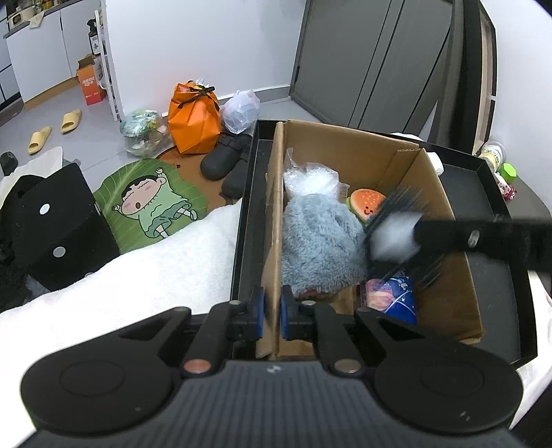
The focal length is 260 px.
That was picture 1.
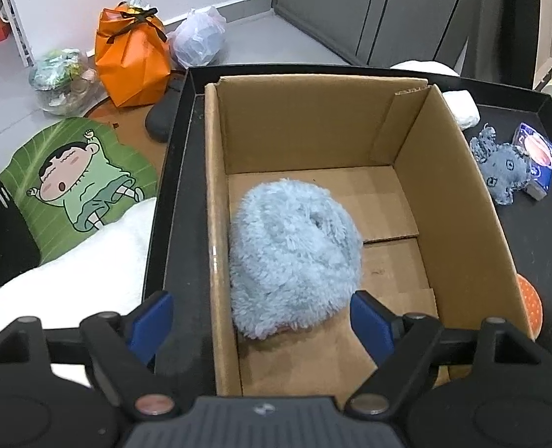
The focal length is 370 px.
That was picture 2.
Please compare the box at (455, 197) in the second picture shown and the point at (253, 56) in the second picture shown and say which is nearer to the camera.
box at (455, 197) in the second picture shown

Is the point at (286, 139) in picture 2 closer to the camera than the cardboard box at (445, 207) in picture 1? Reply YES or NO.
NO

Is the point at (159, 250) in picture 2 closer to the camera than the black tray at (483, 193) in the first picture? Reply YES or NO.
YES

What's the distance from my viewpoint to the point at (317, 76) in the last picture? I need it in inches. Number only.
8.5

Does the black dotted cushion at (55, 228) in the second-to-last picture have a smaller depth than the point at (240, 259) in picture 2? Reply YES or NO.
NO

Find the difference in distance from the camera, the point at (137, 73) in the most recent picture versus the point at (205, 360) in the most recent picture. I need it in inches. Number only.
25.3

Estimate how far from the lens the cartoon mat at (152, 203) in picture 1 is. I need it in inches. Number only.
32.5

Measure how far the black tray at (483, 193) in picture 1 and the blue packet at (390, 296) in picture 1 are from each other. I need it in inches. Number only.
13.0

